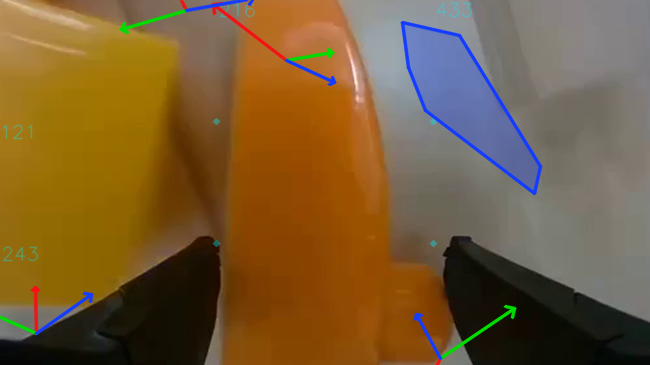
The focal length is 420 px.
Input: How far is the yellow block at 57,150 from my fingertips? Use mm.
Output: 70 mm
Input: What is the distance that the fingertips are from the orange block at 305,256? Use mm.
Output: 12 mm
